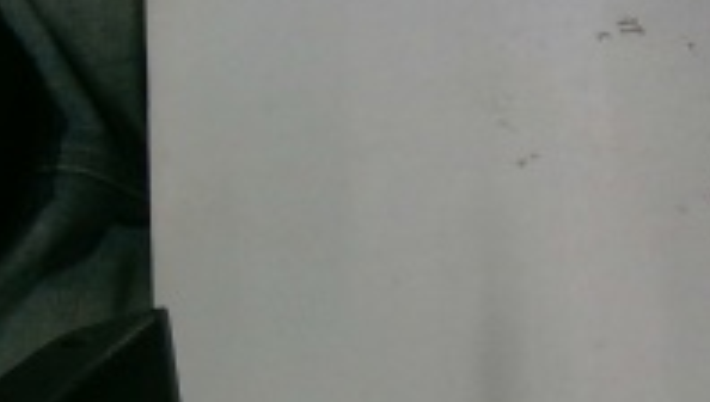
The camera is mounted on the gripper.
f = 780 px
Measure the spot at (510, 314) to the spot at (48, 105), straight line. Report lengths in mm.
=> About 261 mm
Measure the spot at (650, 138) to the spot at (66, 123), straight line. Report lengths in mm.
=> About 277 mm
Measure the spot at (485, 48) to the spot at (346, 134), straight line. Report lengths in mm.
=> About 55 mm
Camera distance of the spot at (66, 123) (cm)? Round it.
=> About 40 cm
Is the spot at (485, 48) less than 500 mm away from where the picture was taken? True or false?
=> True
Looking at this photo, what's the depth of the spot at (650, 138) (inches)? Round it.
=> About 10 in
